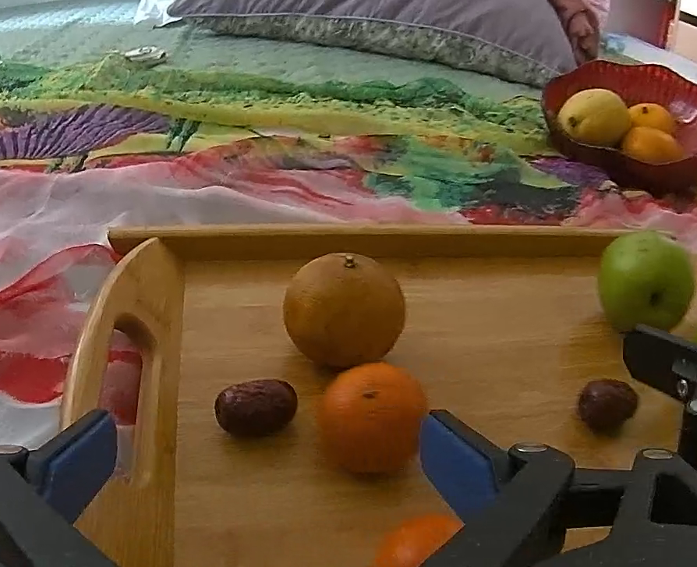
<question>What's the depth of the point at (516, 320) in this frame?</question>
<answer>11.6 inches</answer>
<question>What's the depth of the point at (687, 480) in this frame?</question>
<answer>3.3 inches</answer>
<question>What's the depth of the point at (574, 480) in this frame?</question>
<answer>3.6 inches</answer>
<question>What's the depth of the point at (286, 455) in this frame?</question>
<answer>8.3 inches</answer>
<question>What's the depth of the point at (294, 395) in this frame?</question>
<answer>8.6 inches</answer>
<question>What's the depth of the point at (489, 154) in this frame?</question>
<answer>18.2 inches</answer>
